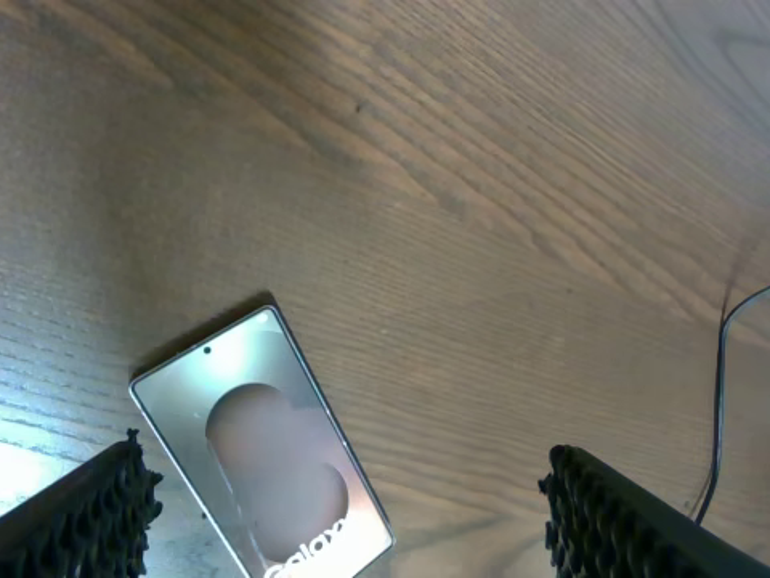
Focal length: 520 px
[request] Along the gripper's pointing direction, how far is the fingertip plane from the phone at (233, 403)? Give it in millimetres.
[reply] Something like 142 millimetres.
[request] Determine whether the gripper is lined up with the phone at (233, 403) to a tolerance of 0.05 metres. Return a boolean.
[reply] false
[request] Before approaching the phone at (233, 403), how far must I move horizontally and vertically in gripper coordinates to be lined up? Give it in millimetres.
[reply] The gripper should go 66 millimetres to the left and 97 millimetres down.
